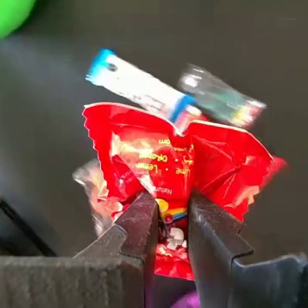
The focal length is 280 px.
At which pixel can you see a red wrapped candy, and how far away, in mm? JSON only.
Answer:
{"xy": [171, 162], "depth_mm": 89}

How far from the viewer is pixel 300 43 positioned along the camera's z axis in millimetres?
243

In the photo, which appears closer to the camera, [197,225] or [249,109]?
[197,225]

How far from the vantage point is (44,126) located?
0.276m

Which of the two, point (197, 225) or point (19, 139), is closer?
point (197, 225)

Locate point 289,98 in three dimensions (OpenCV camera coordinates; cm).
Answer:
(12.4, -5.0, 25.5)

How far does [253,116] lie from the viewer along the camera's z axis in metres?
0.261

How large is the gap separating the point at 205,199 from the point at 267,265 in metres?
0.047

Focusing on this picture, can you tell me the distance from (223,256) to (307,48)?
244 millimetres

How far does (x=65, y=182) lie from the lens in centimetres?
28.7

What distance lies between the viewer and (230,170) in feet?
0.328

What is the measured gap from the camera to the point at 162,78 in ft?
0.851

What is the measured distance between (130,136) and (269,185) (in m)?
0.222

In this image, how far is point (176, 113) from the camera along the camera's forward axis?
0.842 ft

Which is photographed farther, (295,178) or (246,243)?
(295,178)

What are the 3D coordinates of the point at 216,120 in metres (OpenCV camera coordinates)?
(0.057, -0.031, 0.256)

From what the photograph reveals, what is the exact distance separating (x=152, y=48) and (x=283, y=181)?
0.179 meters

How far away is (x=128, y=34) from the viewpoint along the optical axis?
25.2 cm
